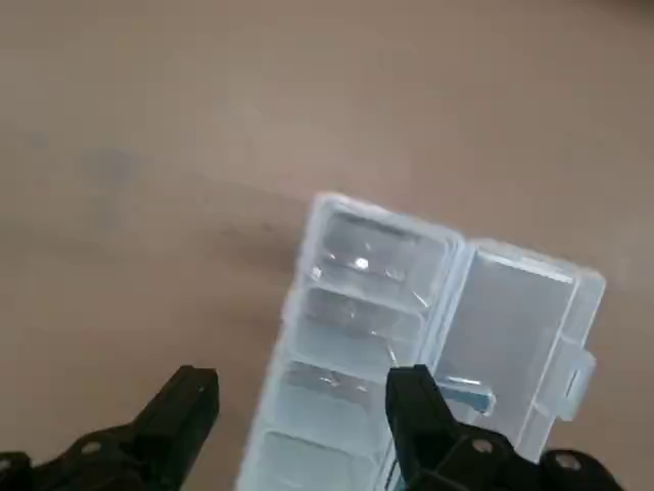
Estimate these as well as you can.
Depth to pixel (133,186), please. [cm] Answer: It's about 36.6 cm away.
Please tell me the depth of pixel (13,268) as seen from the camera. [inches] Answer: I'd estimate 14.7 in.
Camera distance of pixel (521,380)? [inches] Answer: Roughly 13.5 in from the viewpoint.
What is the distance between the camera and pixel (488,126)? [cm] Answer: That's 35.8 cm.
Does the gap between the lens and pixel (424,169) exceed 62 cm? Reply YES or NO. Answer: NO.
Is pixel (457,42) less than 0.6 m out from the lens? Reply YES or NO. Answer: YES.
